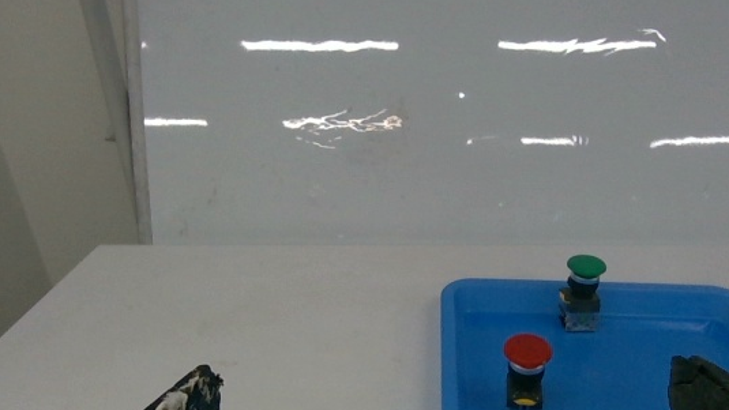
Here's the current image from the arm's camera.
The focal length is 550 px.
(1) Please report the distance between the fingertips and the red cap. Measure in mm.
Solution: 339 mm.
